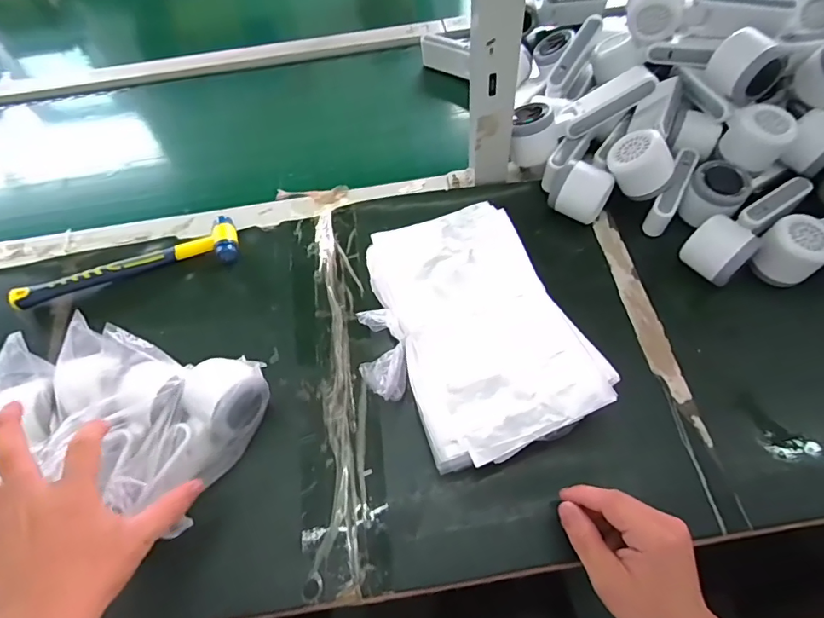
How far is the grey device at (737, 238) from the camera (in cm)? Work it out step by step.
Opposite edges: (798, 176), (703, 277)
Physical span across the view ≈ 14.9 cm
Span in pixels = √((798 − 703)² + (277 − 176)²) = 139 px
Focal length ≈ 480 px
Depth = focal length × physical span ÷ span in pixels = 480 × 14.9 ÷ 139 = 51.5 cm
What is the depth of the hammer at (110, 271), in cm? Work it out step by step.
Opposite edges: (10, 289), (238, 236)
Physical span across the view ≈ 26.8 cm
Span in pixels = √((238 − 10)² + (289 − 236)²) = 234 px
Depth = focal length × physical span ÷ span in pixels = 480 × 26.8 ÷ 234 = 55.0 cm
